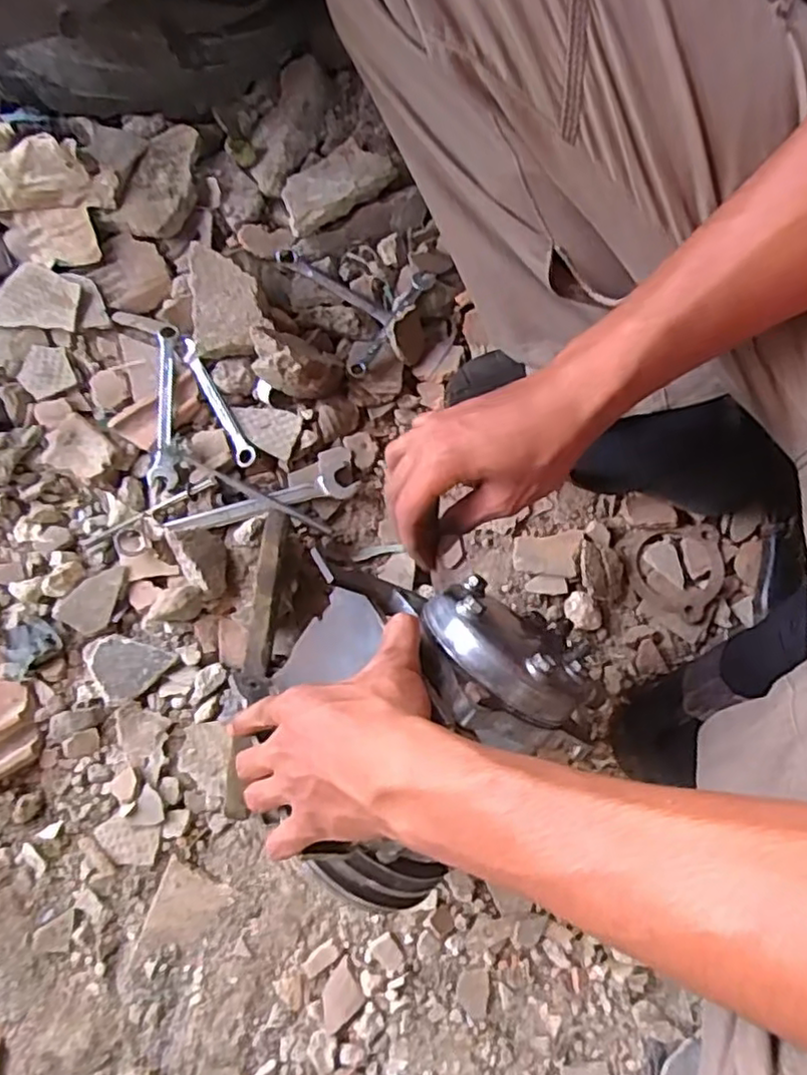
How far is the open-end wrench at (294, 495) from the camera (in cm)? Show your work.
Edges: (167, 530), (351, 457)
Actual span across the line of sight: about 17.2 cm
Span in pixels = sqrt((351 - 167)^2 + (530 - 457)^2) = 198 px
Focal length: about 670 px
Depth = focal length * actual span / span in pixels = 670 * 17.2 / 198 = 58.2 cm
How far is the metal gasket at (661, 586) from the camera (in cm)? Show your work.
Edges: (628, 577), (725, 577)
Actual span across the line of sight: about 8.4 cm
Span in pixels = 725 - 628 = 97 px
Depth = focal length * actual span / span in pixels = 670 * 8.4 / 97 = 58.0 cm
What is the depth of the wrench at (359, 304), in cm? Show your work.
Edges: (276, 253), (436, 283)
Actual span across the line of sight: about 15.3 cm
Span in pixels = sqrt((436 - 276)^2 + (283 - 253)^2) = 163 px
Depth = focal length * actual span / span in pixels = 670 * 15.3 / 163 = 62.9 cm
